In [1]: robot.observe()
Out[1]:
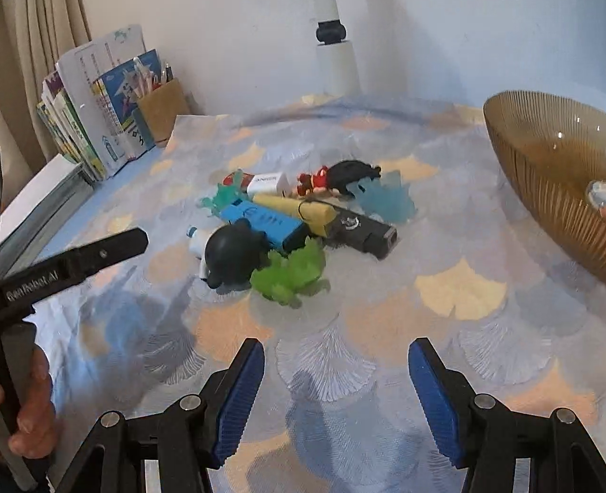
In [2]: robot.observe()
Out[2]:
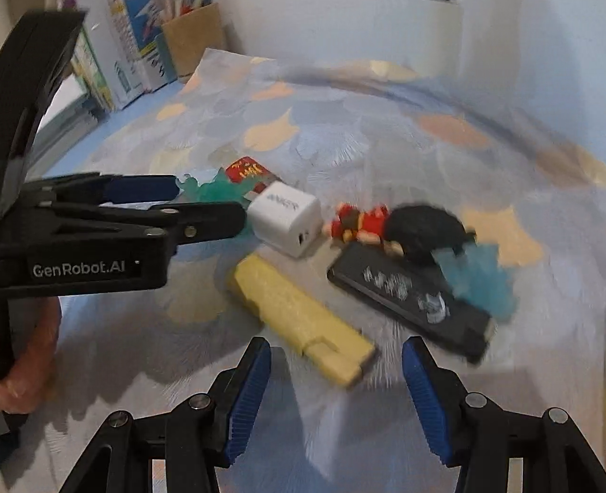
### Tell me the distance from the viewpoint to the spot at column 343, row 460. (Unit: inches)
3.6

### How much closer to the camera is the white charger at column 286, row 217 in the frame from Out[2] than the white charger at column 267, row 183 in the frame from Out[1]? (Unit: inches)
4.1

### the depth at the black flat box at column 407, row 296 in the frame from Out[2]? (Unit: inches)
4.7

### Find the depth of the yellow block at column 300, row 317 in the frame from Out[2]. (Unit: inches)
4.8

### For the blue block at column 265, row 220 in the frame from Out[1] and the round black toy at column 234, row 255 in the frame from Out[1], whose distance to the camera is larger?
blue block

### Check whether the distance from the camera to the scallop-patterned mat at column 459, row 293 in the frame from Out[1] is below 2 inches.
no

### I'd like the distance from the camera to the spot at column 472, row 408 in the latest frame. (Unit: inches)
2.4

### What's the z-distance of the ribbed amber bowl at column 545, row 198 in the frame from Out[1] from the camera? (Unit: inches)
4.3

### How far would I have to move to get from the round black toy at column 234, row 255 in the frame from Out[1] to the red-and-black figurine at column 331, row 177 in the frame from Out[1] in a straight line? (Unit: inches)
4.2

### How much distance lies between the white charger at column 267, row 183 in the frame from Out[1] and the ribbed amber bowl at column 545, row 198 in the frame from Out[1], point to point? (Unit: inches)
7.9

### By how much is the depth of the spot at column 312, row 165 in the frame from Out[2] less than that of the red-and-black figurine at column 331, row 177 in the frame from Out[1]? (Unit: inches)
1.9

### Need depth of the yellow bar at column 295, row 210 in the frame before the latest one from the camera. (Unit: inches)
8.0

